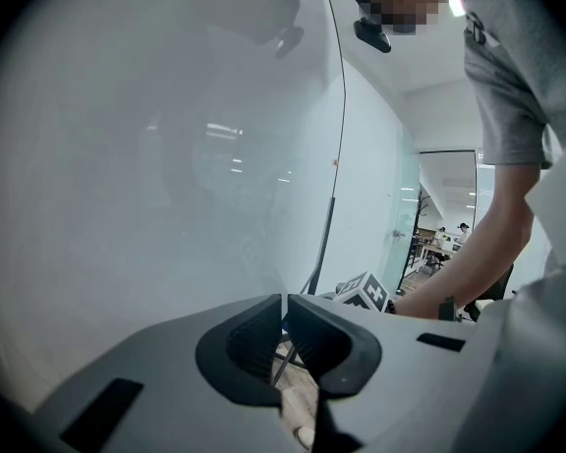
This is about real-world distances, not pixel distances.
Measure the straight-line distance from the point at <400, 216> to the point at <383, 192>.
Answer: 0.478 meters.
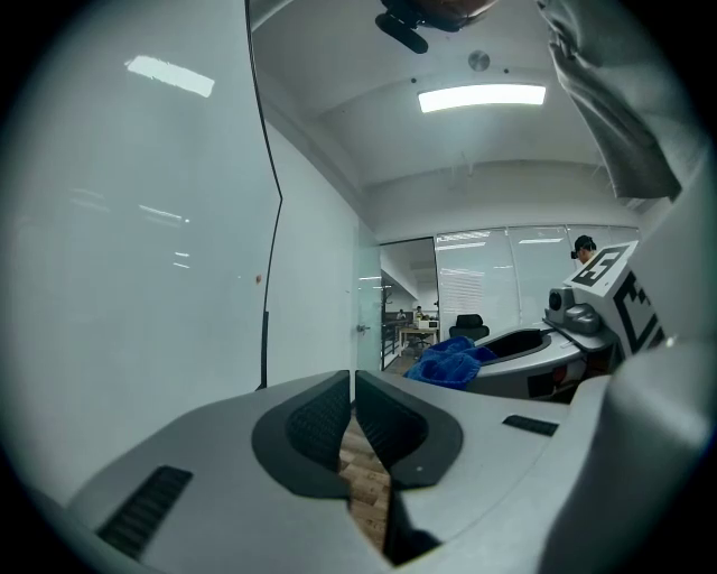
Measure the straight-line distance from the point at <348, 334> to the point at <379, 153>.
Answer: 2.445 meters.
